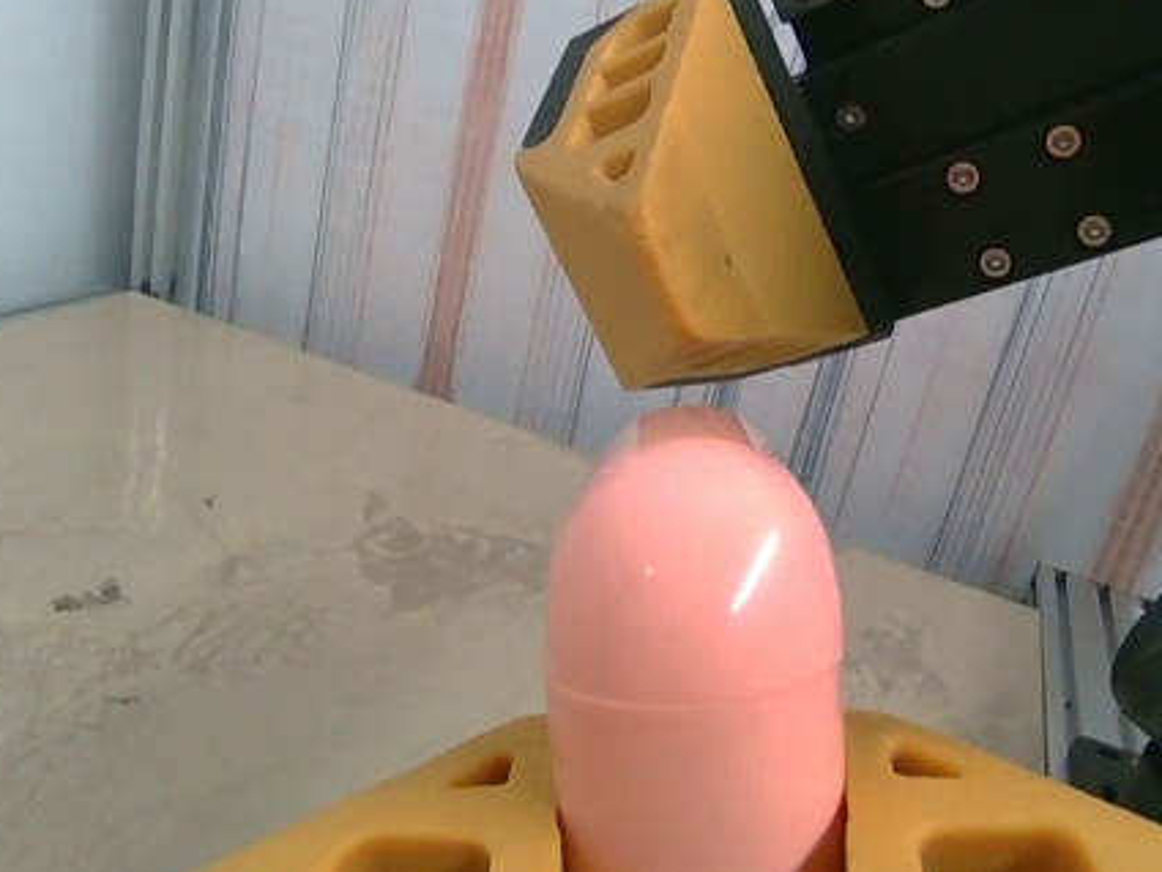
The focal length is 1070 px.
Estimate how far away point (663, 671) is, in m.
0.068
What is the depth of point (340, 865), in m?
0.071
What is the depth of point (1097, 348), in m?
0.701
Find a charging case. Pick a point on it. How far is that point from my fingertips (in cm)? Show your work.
Where the fingertips would meet: pixel (701, 767), depth ≈ 9.4 cm
Charging case: pixel (695, 717), depth ≈ 6.8 cm
Ahead = object depth - fingertip depth = 6.8 - 9.4 = -2.6 cm
Right of the fingertips ≈ -0.1 cm
Down from the fingertips ≈ -1.3 cm
Total distance = sqrt(ahead^2 + right^2 + down^2) = sqrt((-2.6)^2 + (-0.1)^2 + (-1.3)^2) = 2.9 cm
